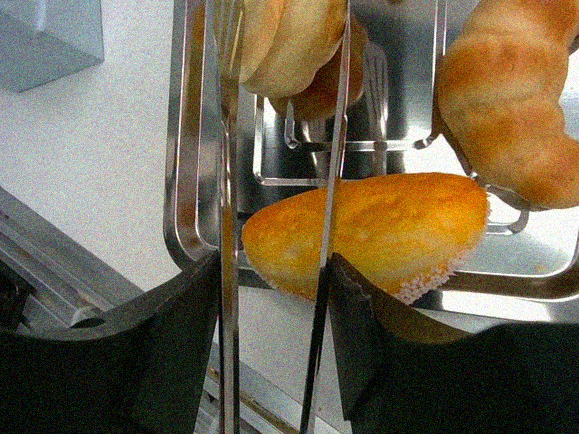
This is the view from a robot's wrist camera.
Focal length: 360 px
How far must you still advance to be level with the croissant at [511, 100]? Approx. 4.9 cm.
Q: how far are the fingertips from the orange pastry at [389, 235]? 4.8 cm from the fingertips.
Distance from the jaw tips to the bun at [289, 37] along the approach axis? 8.1 cm more.
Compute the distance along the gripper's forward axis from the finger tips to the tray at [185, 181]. 9.7 cm.
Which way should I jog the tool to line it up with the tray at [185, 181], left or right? Left!
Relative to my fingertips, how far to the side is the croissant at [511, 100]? Roughly 9.7 cm to the right.
